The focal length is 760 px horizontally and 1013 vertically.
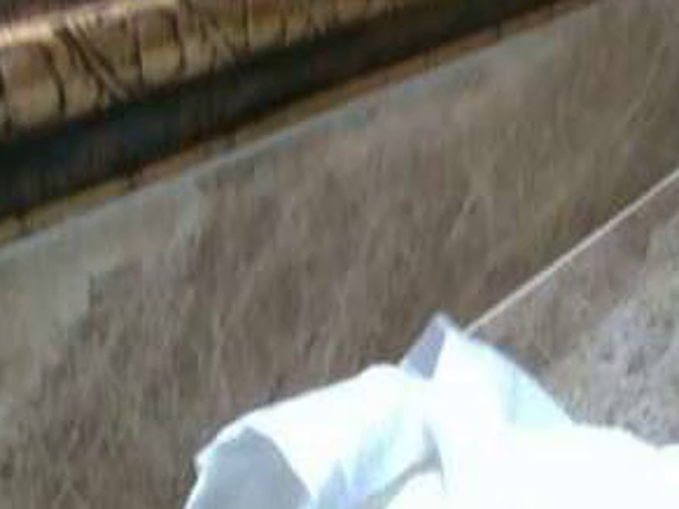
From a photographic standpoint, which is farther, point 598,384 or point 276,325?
point 598,384

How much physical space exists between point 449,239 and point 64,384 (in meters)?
0.192

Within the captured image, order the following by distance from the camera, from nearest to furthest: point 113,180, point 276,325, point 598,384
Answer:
point 113,180 → point 276,325 → point 598,384

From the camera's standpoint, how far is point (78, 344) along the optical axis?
0.840 feet

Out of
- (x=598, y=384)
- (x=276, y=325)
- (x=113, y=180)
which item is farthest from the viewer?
(x=598, y=384)

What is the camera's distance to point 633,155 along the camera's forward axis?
487 mm

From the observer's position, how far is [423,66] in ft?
1.080

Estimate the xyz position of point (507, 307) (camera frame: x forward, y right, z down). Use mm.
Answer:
(433, 97, 22)

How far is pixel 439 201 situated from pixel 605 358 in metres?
0.123

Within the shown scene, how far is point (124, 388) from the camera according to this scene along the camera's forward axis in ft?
0.895

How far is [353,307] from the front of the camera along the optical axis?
0.344 meters

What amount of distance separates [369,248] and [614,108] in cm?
19.9

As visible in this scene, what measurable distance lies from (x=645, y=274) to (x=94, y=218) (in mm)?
343

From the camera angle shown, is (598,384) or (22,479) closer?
(22,479)

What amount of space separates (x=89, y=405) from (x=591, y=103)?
30.1 cm

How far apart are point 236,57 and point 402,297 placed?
0.141m

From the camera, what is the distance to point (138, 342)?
10.68 inches

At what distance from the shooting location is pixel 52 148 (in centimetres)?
22.9

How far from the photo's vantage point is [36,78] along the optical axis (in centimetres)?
21.4

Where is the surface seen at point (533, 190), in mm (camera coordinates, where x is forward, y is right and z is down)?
(416, 108, -27)

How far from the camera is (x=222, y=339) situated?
29.7 centimetres

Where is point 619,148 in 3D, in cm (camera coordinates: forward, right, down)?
(47.1, 17.7, -5.1)
